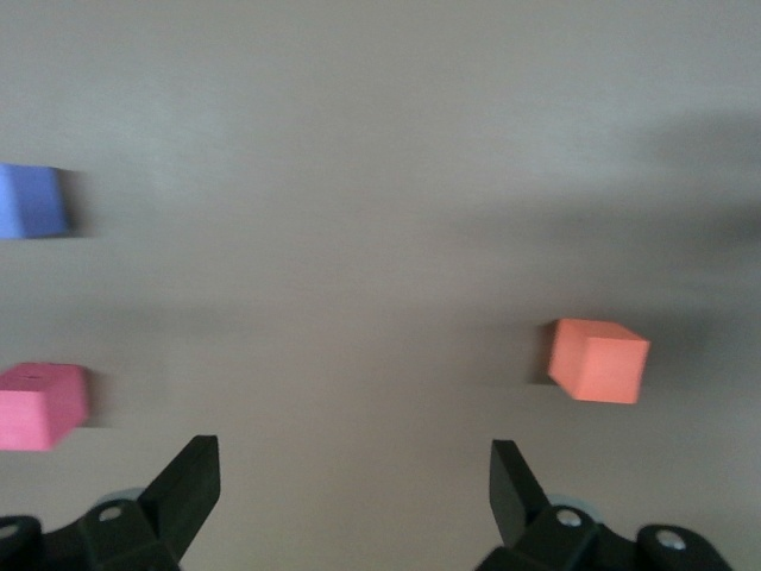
Q: If you tore the picture into two strips with a vertical tear separating the orange block at (x=598, y=356) from the pinkish-red block at (x=43, y=395), which strip would the pinkish-red block at (x=43, y=395) be on, the left or right strip?
A: left
Q: From the camera's view, if the gripper moved a little rightward, would the space between it and the pinkish-red block at (x=43, y=395) get larger or smaller?
A: larger
Q: After turning the image a quarter turn counterclockwise, would the purple-blue block at (x=32, y=213) sit below or above the orange block at (x=598, y=356)?
A: below
